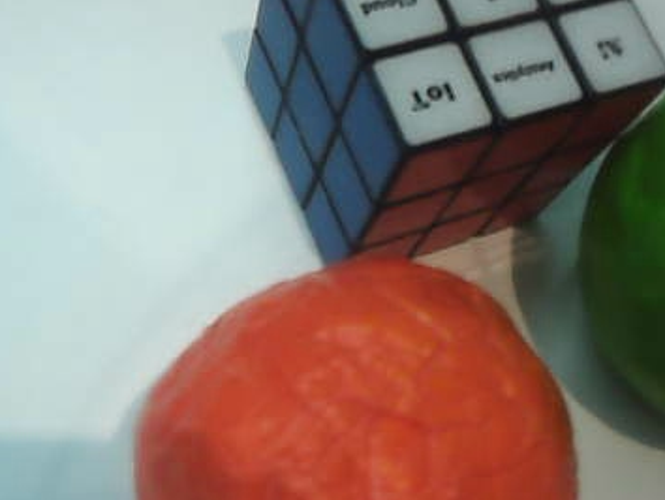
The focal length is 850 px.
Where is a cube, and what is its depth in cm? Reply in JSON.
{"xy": [449, 64], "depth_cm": 14.8}
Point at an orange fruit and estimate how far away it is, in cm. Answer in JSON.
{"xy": [357, 474], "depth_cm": 11.2}
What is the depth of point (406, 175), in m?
0.15
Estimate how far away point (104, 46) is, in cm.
20.1
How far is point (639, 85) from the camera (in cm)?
15.5
